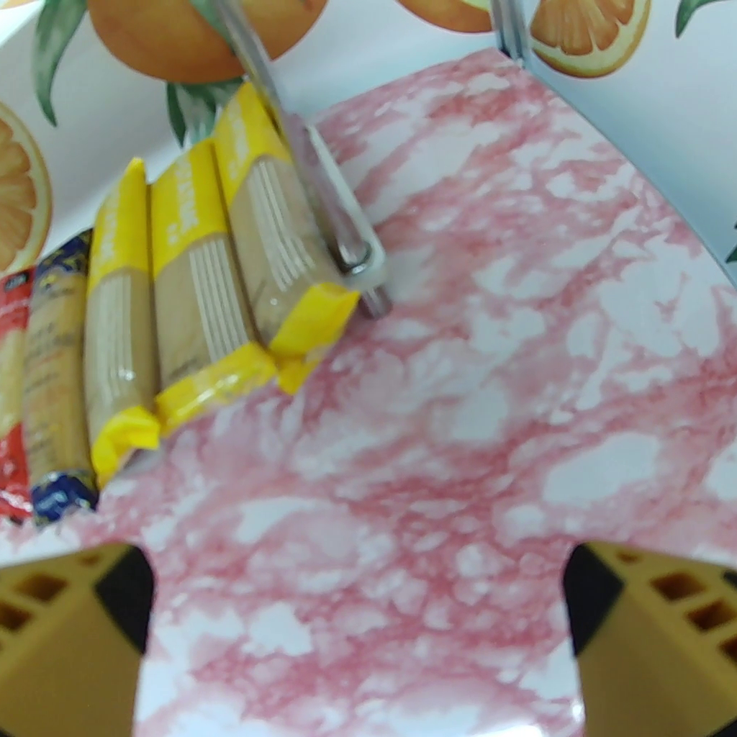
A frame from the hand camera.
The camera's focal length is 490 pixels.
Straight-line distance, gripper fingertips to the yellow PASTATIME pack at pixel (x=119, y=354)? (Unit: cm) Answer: Something like 26.0 centimetres.
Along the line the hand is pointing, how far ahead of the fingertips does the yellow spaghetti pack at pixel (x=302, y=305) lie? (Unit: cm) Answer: About 18.3 centimetres.
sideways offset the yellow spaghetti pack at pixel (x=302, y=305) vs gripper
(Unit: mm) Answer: 32 millimetres to the left, roughly.
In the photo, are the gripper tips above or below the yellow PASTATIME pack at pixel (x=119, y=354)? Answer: The gripper tips appear below the yellow PASTATIME pack at pixel (x=119, y=354) in the photo.
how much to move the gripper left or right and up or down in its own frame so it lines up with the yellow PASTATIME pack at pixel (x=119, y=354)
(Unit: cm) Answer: It's 16.0 centimetres to the left and 5.1 centimetres down in the gripper's frame.
